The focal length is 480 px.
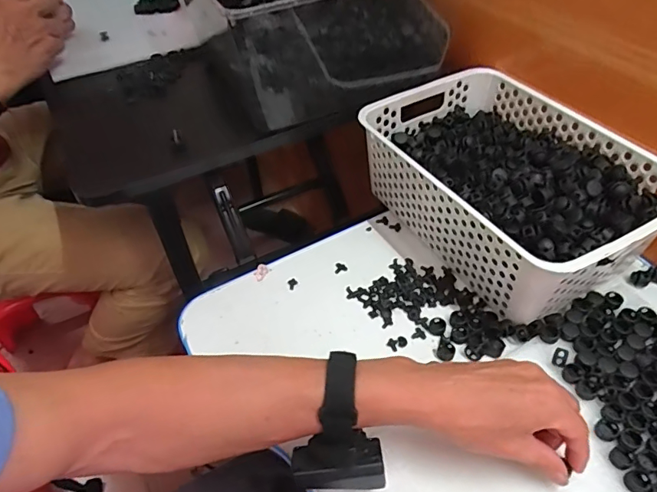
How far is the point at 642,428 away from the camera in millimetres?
395

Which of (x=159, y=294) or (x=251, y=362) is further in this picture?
(x=159, y=294)

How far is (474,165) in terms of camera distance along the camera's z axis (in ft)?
1.748

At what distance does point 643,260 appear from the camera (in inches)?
21.18

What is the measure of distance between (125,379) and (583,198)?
432 millimetres

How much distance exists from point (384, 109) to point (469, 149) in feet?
0.372

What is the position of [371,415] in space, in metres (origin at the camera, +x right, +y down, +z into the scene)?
(0.031, 0.122, 0.337)

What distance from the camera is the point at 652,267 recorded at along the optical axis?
0.524 m

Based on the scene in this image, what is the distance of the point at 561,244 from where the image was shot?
0.435m

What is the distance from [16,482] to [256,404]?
148 millimetres

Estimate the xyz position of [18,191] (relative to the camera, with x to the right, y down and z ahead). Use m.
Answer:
(-0.521, -0.092, 0.796)

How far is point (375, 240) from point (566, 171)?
0.711 ft

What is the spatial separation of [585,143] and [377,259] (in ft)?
0.862

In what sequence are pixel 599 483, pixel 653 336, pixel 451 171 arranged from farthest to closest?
pixel 451 171 > pixel 653 336 > pixel 599 483

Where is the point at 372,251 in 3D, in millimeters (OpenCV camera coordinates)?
(52, 7, 569)

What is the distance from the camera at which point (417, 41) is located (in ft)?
1.910

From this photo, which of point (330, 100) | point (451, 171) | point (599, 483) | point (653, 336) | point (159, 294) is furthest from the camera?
point (159, 294)

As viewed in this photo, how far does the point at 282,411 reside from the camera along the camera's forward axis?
0.337m

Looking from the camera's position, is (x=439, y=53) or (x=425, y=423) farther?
(x=439, y=53)

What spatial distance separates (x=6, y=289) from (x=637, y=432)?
832 millimetres

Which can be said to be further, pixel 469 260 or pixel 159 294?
pixel 159 294

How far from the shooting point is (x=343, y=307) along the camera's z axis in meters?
0.516

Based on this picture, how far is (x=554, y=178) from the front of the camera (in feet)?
1.586
